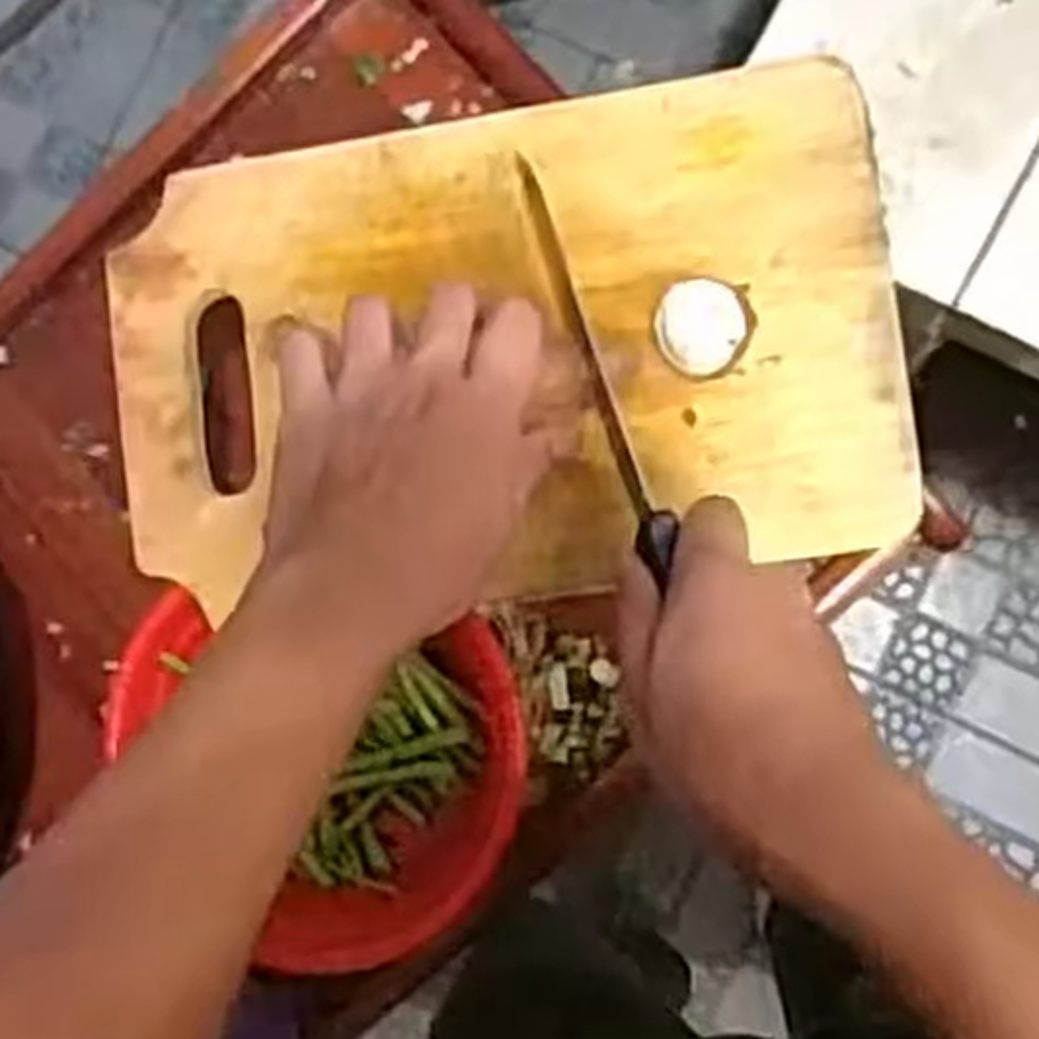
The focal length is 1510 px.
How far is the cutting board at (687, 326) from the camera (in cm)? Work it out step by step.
Edges: (119, 410), (899, 305)
True size ~ 29.3 cm
Apparent size = sqrt((899 - 119)**2 + (410 - 305)**2) = 787 px
Depth = focal length * true size / apparent size = 1510 * 29.3 / 787 = 56.2 cm
